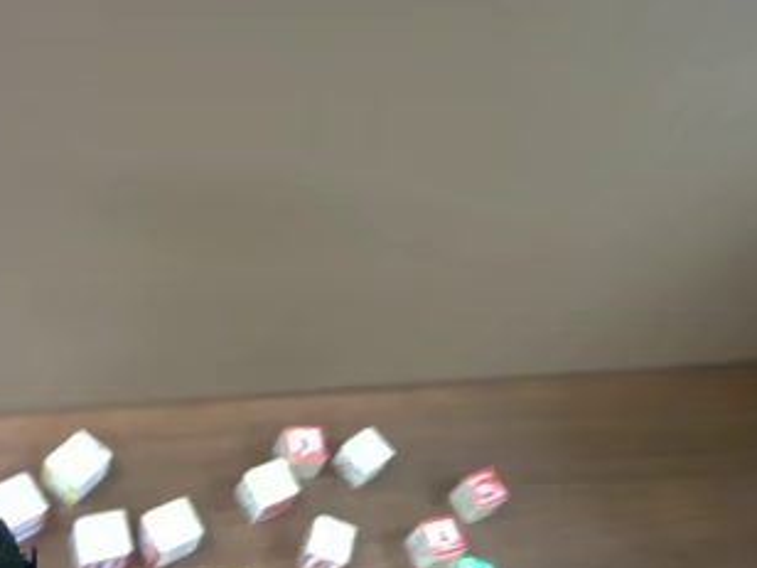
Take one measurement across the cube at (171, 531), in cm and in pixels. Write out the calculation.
Actual size ~ 3.8 cm
Opposite edges: (141, 545), (197, 521)
Size in pixels = sqrt((197 - 141)**2 + (545 - 521)**2) = 61 px
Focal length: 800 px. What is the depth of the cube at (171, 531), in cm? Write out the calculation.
Distance = focal length * actual size / size in pixels = 800 * 3.8 / 61 = 49.8 cm
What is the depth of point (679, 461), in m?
0.82
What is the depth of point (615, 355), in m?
0.84
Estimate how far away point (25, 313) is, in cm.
49.7
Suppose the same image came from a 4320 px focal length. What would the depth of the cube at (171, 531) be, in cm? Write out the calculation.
Distance = focal length * actual size / size in pixels = 4320 * 3.8 / 61 = 269.1 cm
